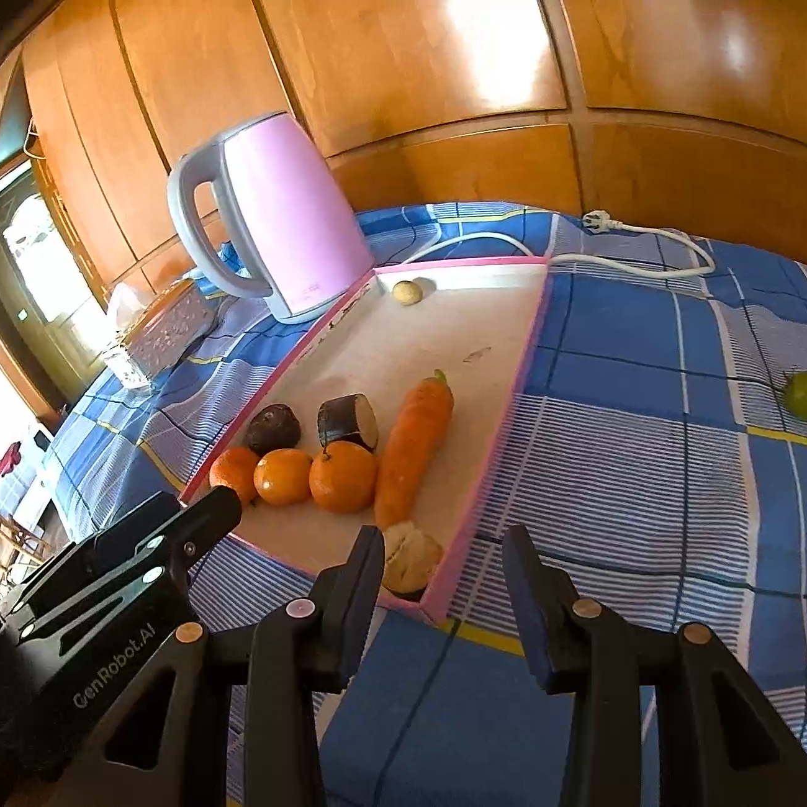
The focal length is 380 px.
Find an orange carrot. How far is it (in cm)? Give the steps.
Location: (418, 432)
Edges: (388, 440), (430, 458)
Apparent size = √((430 − 388)² + (458 − 440)²) = 46 px
Real size ≈ 2.5 cm
Distance = focal length × real size ÷ apparent size = 380 × 2.5 ÷ 46 = 20.7 cm
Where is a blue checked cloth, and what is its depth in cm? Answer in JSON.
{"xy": [655, 472], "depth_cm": 18.4}
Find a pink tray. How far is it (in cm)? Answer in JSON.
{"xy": [476, 323], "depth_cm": 30.2}
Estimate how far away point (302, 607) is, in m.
0.076
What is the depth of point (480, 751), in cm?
11.4
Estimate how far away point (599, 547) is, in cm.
16.5
